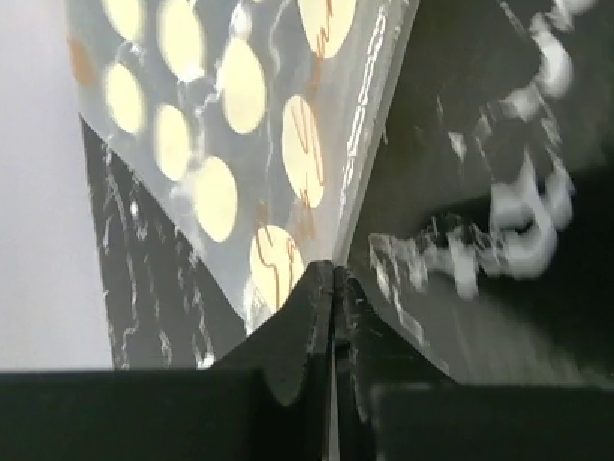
how much deeper in the frame is the point at (259, 249) than the point at (470, 75)
8.6 cm.

Verify: the point at (421, 202) has smaller depth from the camera than the point at (171, 151). Yes or no?
Yes.

Which is at less depth: the point at (129, 74) or the point at (399, 65)?
The point at (399, 65).

What is the depth value of the point at (77, 3)?
26.8 cm.

